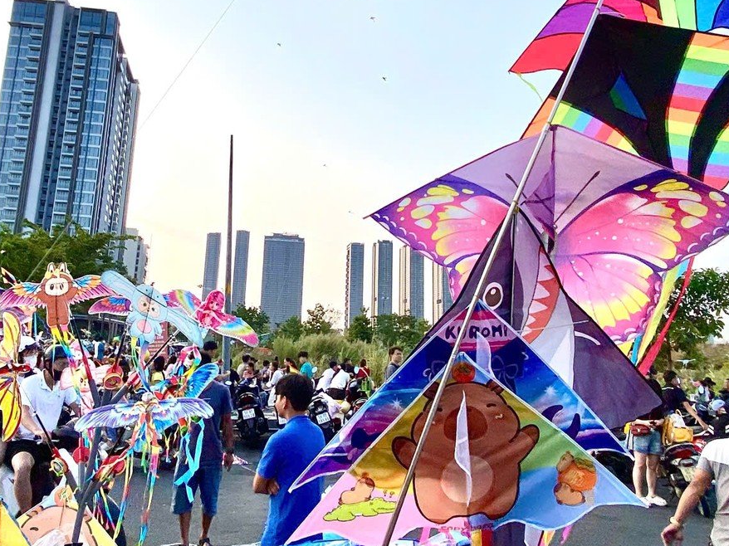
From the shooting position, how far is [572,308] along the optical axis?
3.58 meters

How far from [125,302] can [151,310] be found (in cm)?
54

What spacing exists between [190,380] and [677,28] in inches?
190

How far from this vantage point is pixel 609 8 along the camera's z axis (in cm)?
406

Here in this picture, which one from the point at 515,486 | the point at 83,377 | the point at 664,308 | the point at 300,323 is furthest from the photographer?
the point at 300,323

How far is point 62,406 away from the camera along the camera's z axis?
7035 millimetres

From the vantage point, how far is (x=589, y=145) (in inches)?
138

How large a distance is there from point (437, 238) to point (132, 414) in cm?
189

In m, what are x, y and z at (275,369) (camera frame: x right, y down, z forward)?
(-2.07, 2.10, 16.45)

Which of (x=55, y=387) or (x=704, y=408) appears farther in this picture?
(x=704, y=408)

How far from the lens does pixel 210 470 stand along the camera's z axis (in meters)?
6.29

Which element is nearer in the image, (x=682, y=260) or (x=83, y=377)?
(x=682, y=260)

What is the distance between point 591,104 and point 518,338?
1987mm

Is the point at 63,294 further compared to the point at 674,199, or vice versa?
the point at 63,294

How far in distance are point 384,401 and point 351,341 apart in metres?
25.2

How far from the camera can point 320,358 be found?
24.6 meters

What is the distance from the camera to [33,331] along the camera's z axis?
699 cm

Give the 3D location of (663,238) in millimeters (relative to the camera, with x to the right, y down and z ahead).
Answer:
(1483, -200, 3853)

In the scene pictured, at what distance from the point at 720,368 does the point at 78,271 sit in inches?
1040

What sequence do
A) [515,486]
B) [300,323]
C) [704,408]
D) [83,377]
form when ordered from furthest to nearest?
[300,323]
[704,408]
[83,377]
[515,486]

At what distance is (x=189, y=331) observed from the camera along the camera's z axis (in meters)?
6.60

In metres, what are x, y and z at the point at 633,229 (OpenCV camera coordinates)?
(1.36, -0.25, 3.89)

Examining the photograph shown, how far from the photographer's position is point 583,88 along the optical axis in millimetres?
3983
